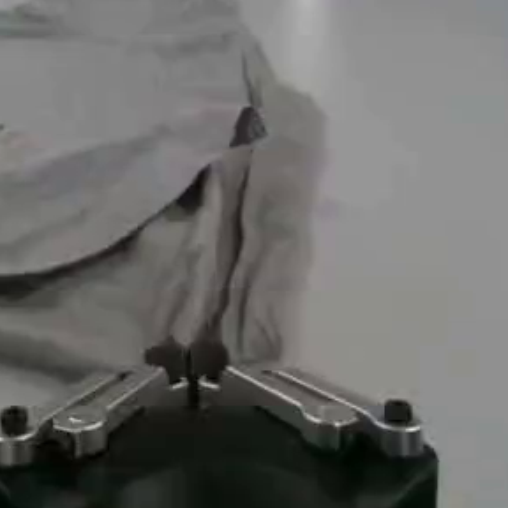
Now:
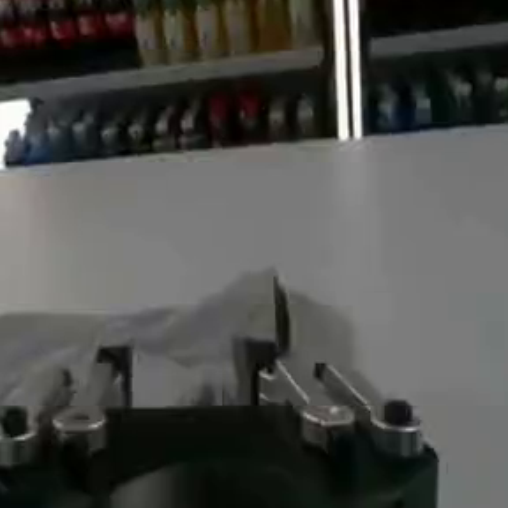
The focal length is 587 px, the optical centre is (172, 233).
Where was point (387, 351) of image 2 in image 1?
[326, 128]
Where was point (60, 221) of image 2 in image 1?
[3, 8]
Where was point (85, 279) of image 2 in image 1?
[30, 59]
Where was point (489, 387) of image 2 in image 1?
[416, 158]
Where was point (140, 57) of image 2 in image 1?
out of view
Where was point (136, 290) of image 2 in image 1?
[83, 70]
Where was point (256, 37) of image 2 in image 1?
out of view
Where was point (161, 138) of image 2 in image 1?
out of view
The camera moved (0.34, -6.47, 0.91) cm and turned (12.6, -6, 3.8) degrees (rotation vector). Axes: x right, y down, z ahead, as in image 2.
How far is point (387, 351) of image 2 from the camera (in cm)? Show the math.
Match in image 1: (326, 128)
Lens distortion: small
With the camera's turn undone = (326, 128) rotated by (-12.6, 6, -3.8) degrees = (387, 245)
Shift in y = 245 - 351 = -106 px
Pixels from centre = 245 - 233 = 12 px
Depth = (focal length * move down - pixels from centre * move ahead) / shift = (587 * (-6.47) - 12 * 0.91) / (-106) = (-3797.89 - 10.92) / (-106) = -3808.81 / (-106) = 35.9 cm
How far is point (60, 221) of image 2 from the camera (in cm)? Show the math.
Match in image 1: (3, 8)
Lens distortion: small
With the camera's turn undone = (3, 8) rotated by (-12.6, 6, -3.8) degrees = (66, 159)
Shift in y = 159 - 221 = -62 px
Pixels from centre = 159 - 233 = -74 px
Depth = (focal length * move down - pixels from centre * move ahead) / shift = (587 * (-6.47) - (-74) * 0.91) / (-62) = (-3797.89 - (-67.34)) / (-62) = -3730.55 / (-62) = 60.2 cm
